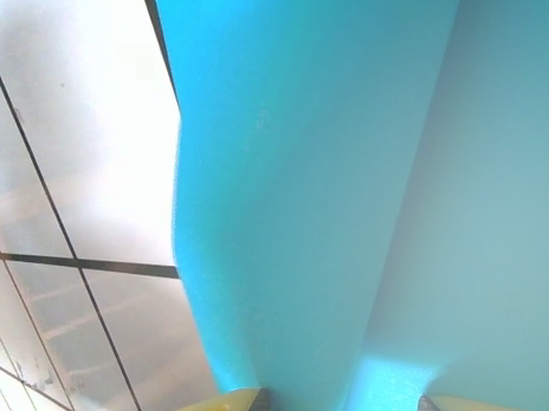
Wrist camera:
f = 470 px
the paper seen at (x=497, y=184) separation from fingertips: 5.4 centimeters
